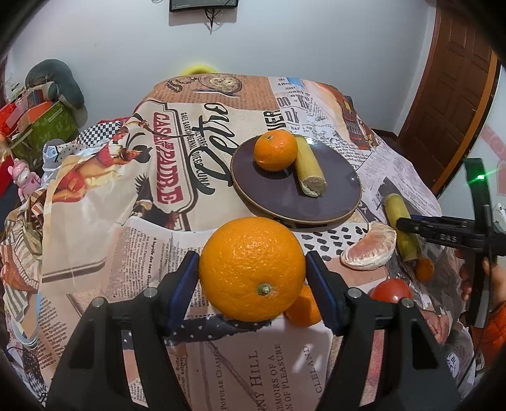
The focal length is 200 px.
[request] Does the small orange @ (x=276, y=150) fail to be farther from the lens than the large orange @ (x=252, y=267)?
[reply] no
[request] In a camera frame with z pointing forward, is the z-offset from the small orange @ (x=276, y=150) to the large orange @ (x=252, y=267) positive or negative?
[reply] negative
